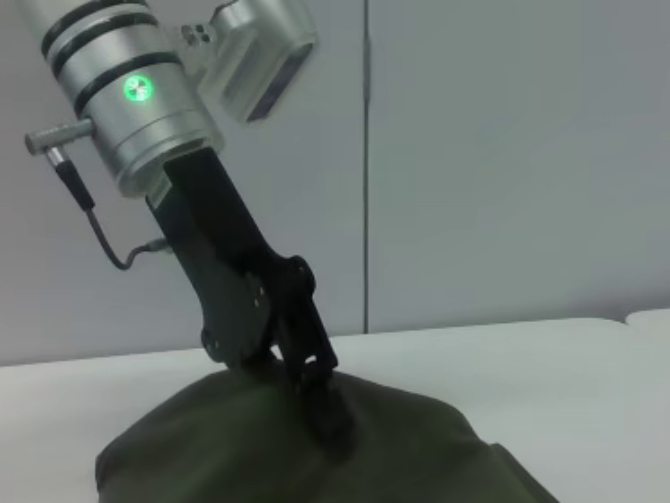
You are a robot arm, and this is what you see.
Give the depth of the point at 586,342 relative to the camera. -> 83.1 centimeters
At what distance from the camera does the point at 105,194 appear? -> 77.7 centimeters
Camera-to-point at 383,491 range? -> 53.0 centimeters
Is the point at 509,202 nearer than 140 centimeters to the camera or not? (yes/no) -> Yes
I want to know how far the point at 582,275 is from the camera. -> 90.5 centimeters
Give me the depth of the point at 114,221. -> 78.2 centimeters
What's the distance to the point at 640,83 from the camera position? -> 88.1 centimeters
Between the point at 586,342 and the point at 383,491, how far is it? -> 34.8 centimeters
